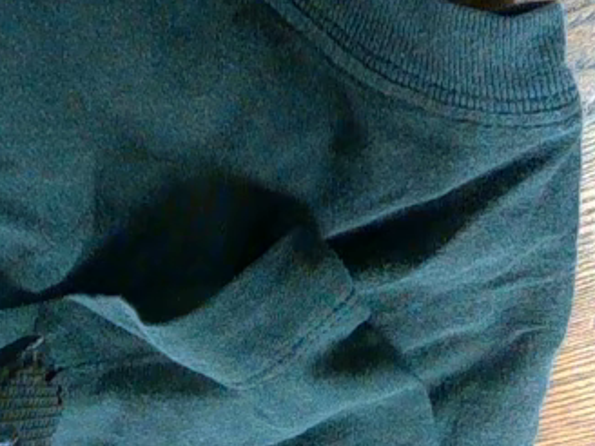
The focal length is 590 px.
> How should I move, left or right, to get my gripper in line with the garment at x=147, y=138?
Left
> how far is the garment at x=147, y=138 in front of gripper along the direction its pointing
2.5 in
